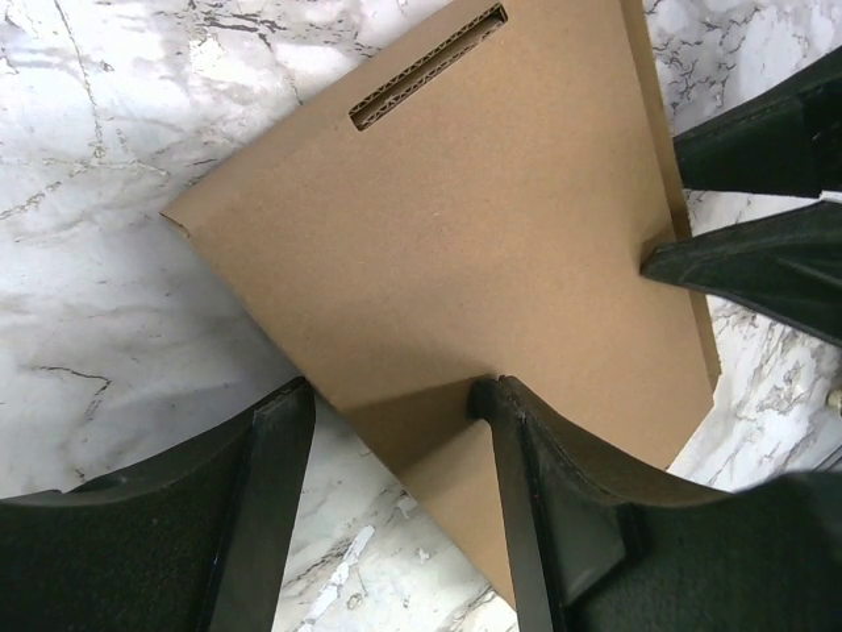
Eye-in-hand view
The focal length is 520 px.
Question: How far across, left or right, is the slit at (428, 66) from the jaws (millimetres)?
Answer: Right 8 mm.

Question: How far in front of the end effector tip, along its axis, is the slit at (428, 66) (millimetres)?
Answer: 37 mm.

